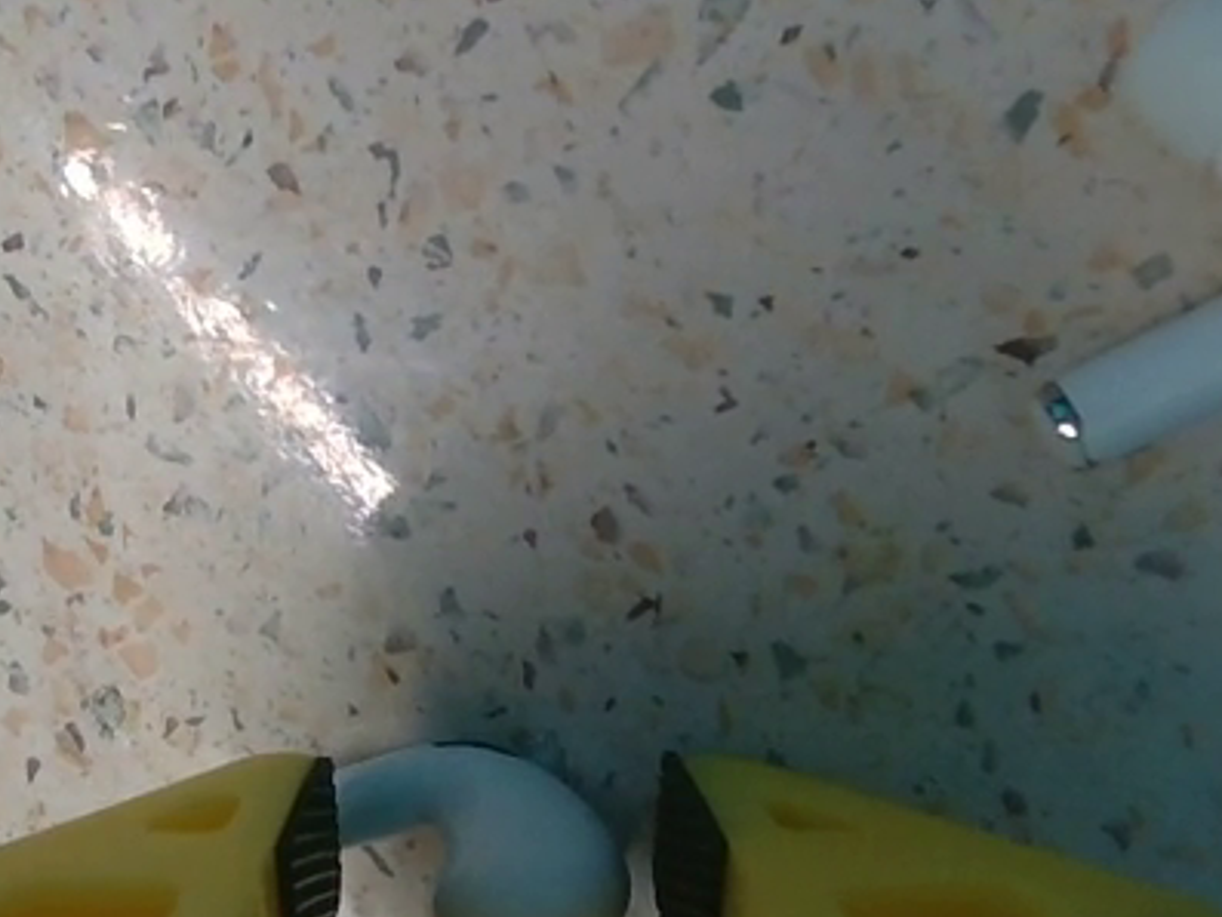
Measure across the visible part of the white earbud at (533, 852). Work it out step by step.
True size ≈ 1.4 cm
Edges: (432, 916), (595, 815)
Apparent size = √((595 - 432)² + (916 - 815)²) = 192 px
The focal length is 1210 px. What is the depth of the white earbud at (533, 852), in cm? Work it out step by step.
Depth = focal length · true size / apparent size = 1210 · 1.4 / 192 = 8.8 cm
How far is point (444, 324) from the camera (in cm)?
9.3
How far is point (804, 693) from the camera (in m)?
0.089
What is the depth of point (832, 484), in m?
0.086
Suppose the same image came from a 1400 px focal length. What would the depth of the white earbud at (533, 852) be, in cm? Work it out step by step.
Depth = focal length · true size / apparent size = 1400 · 1.4 / 192 = 10.2 cm
